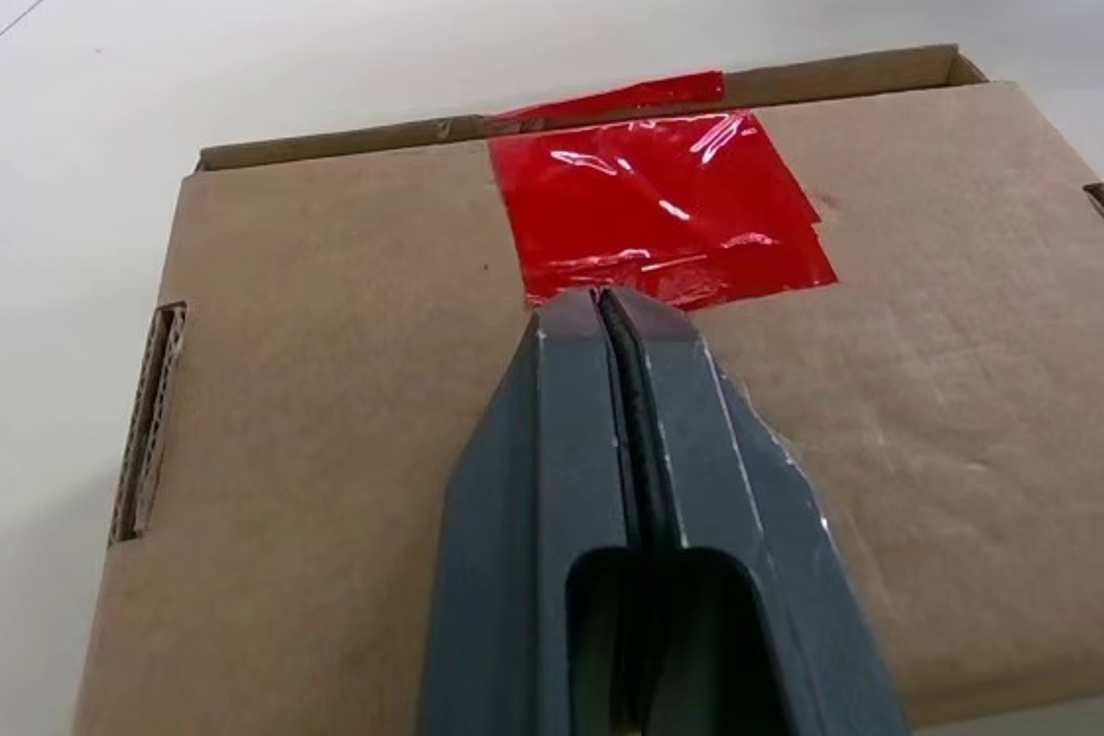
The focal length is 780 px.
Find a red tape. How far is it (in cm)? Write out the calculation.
Position in the image: (660, 201)
Endpoints: (513, 233), (805, 196)
Span in pixels = sqrt((805 - 513)^2 + (233 - 196)^2) = 294 px
Physical span: about 4.6 cm
Depth = focal length * physical span / span in pixels = 780 * 4.6 / 294 = 12.2 cm
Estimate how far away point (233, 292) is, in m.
0.111
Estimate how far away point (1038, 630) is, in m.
0.080
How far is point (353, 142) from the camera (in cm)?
14.6
